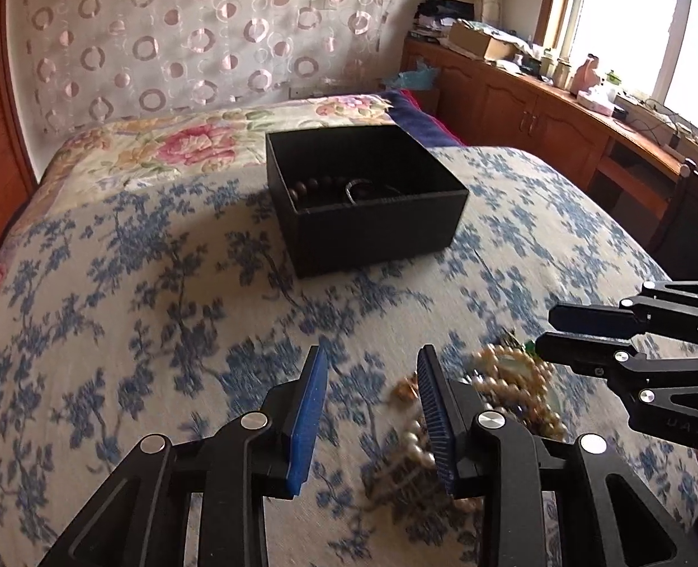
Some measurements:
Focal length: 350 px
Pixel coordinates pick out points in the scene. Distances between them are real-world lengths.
If I drew a straight line from the spot at pixel 633,406 to the spot at pixel 456,9, how long would it be? Answer: ~2.31 m
Can you tell how far the spot at pixel 131,84 is from the camera? Answer: ~1.41 m
what depth is the spot at pixel 545,9 at Answer: ~1.22 m
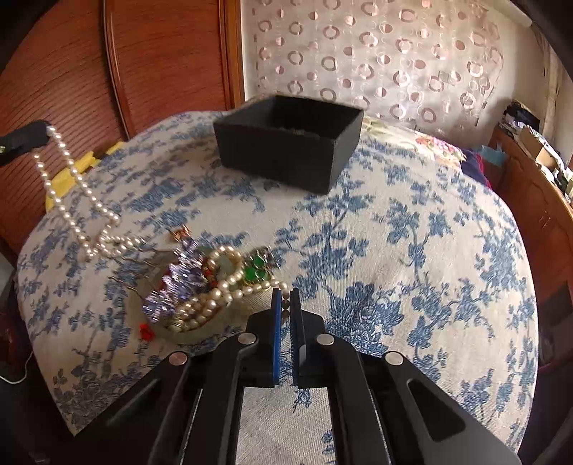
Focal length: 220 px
If I drew a straight line from the spot at pixel 335,303 to the spot at pixel 301,78, how long would it be? Answer: ~2.21 m
Can you tell how far the spot at pixel 328,67 is from the camera? Answer: ~1.49 m
what depth is the spot at pixel 301,78 at Answer: ~1.67 m
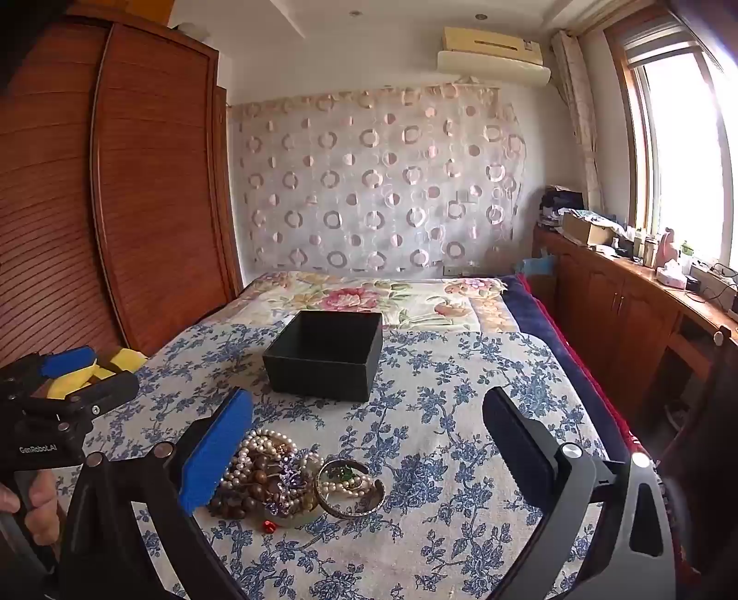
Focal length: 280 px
If I drew a straight line from the spot at pixel 197,230 to the spot at pixel 357,231, how long would it be? Answer: ~1.28 m
Can you tell how far the spot at pixel 258,255 is from the camera? Answer: ~2.33 m
what depth is the spot at pixel 357,231 at Answer: ~2.16 m
